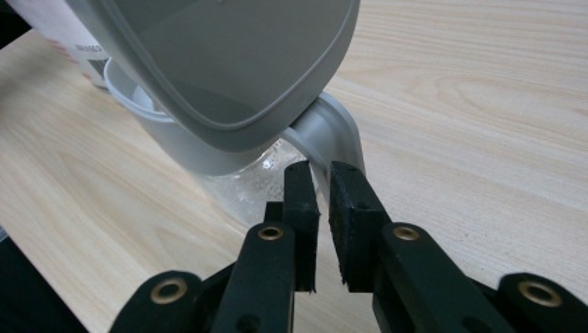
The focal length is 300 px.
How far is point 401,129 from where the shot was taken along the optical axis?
0.205m

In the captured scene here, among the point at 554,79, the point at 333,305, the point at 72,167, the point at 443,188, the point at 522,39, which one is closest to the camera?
the point at 333,305

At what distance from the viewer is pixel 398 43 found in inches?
10.03

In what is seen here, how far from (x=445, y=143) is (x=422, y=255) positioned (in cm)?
15.2

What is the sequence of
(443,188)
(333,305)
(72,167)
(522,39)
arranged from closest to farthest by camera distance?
(333,305), (443,188), (522,39), (72,167)

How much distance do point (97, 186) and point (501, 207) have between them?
0.279 m

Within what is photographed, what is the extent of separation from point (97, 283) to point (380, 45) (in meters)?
0.277

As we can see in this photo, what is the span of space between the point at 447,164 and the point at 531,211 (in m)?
0.048

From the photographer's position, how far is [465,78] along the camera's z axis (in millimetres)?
218

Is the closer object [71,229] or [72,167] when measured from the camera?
[71,229]

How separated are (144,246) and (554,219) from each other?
23.8cm

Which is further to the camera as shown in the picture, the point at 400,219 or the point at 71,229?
the point at 71,229

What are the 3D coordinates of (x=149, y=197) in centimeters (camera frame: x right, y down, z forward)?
(-10.6, 2.3, 22.1)

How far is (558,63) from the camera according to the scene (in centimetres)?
20.8

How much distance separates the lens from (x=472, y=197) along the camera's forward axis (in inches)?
6.66

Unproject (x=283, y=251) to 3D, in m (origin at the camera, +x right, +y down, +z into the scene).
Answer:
(-0.002, 0.018, 0.064)

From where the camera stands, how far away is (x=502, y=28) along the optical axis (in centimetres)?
23.8

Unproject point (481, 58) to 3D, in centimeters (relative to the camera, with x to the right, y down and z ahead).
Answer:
(14.2, -8.1, 22.5)

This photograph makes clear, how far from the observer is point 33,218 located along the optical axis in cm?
23.5

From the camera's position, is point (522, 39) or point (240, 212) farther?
point (522, 39)

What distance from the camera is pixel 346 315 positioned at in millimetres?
151

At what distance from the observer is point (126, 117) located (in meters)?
0.280

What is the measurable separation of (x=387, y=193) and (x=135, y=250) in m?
0.167
